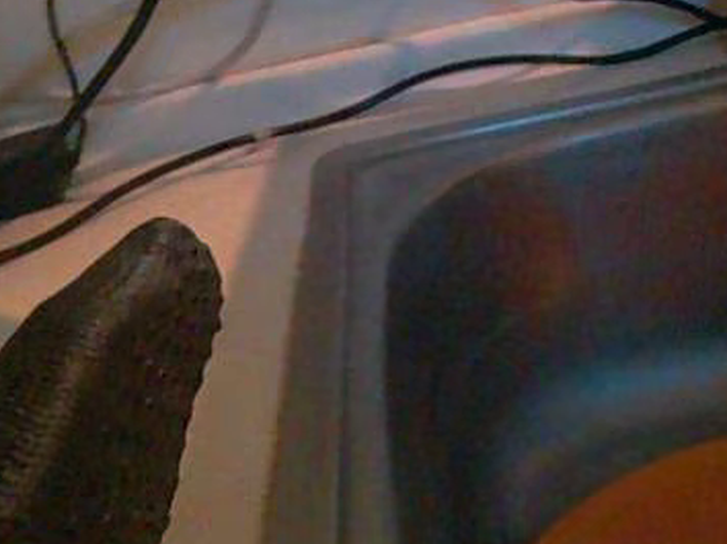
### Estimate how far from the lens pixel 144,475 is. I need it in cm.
8.3 centimeters

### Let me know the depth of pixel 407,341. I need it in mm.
327 millimeters

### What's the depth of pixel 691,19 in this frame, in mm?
453 millimeters

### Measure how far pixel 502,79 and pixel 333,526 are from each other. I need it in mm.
321 millimeters

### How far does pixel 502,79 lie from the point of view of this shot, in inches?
18.7 inches

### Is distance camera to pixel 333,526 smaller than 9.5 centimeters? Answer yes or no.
no

